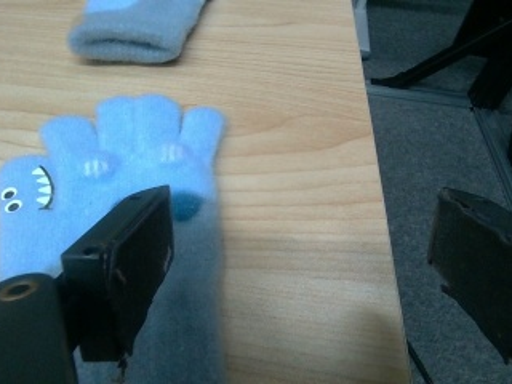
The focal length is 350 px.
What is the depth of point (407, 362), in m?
0.11
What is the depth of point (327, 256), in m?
0.13
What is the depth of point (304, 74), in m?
0.20
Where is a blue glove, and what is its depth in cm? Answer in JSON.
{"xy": [133, 31], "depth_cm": 17.9}
